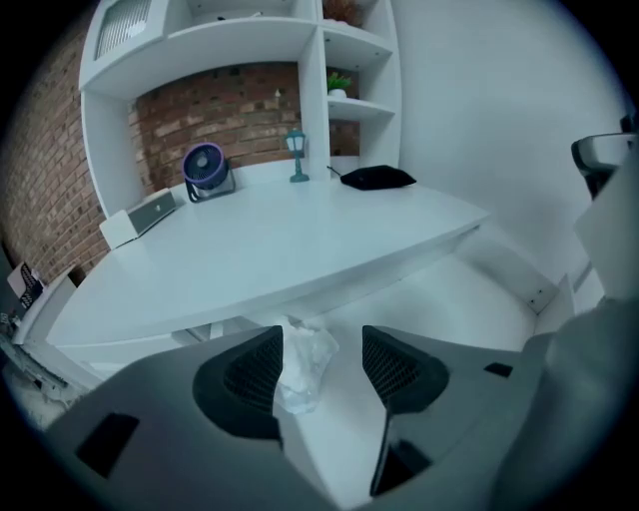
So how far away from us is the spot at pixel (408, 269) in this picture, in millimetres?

about 262 millimetres

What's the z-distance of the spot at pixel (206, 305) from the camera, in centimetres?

about 10.6 centimetres

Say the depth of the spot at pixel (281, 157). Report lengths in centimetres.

about 60.2 centimetres

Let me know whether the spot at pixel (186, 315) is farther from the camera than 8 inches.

no

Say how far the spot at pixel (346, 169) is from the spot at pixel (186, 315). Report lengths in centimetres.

about 75.6 centimetres

